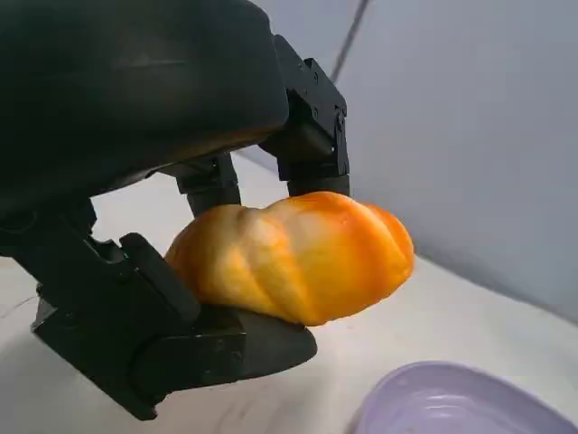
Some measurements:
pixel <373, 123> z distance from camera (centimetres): 40
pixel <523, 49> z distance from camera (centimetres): 32
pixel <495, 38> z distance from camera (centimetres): 33
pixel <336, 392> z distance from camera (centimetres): 21
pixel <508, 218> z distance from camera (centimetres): 38
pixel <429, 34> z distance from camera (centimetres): 35
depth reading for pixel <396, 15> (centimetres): 35
